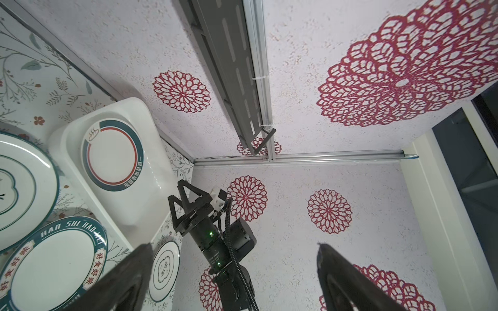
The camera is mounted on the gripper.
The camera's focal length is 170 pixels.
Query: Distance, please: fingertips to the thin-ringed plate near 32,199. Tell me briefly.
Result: roughly 42.6 cm
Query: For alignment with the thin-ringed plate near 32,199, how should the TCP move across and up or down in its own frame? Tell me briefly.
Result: Move the gripper 36.7 cm left and 12.0 cm down.
